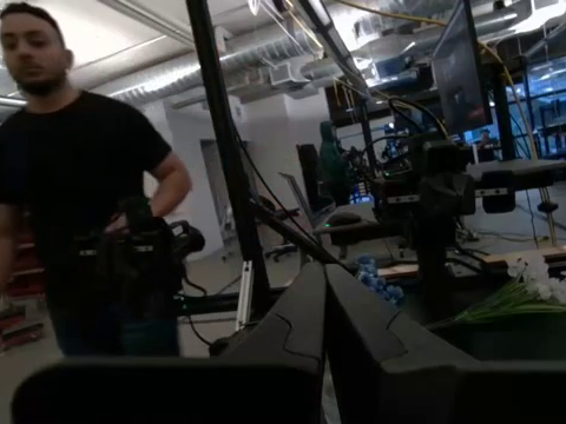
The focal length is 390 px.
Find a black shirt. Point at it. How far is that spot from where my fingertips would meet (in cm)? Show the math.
Where the fingertips would meet: pixel (325, 278), depth ~ 10.9 cm
Black shirt: pixel (68, 157), depth ~ 101.0 cm
Forward = object depth - fingertip depth = 101.0 - 10.9 = 90.1 cm
Right of the fingertips ~ -58.9 cm
Down from the fingertips ~ -16.6 cm
Straight-line distance = sqrt(forward**2 + right**2 + down**2) = sqrt(90.1**2 + (-58.9)**2 + (-16.6)**2) = 108.9 cm
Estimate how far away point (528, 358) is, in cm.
44.4
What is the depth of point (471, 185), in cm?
55.3
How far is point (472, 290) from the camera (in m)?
0.675
